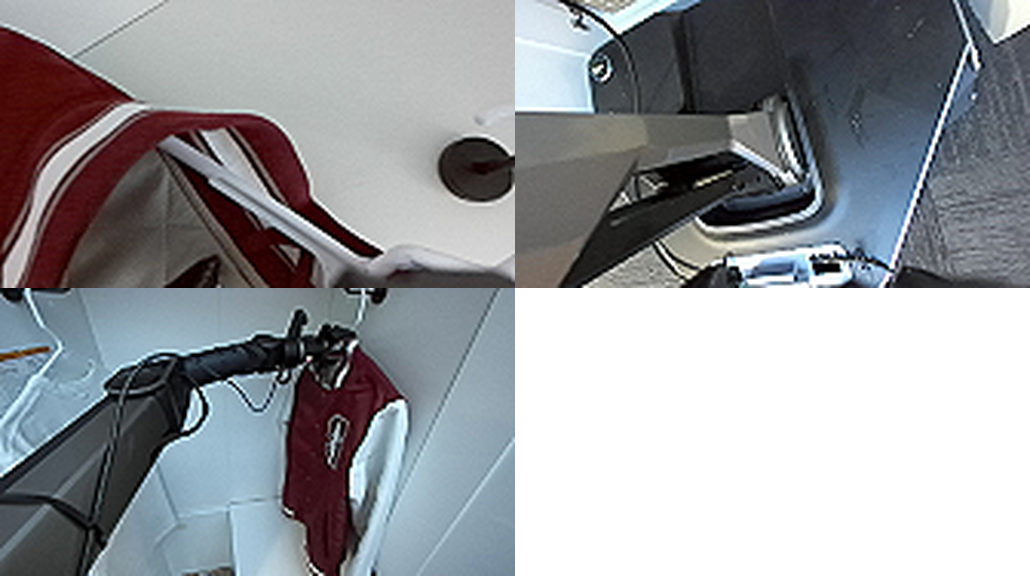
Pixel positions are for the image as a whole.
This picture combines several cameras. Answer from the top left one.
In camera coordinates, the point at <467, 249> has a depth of 19 cm.
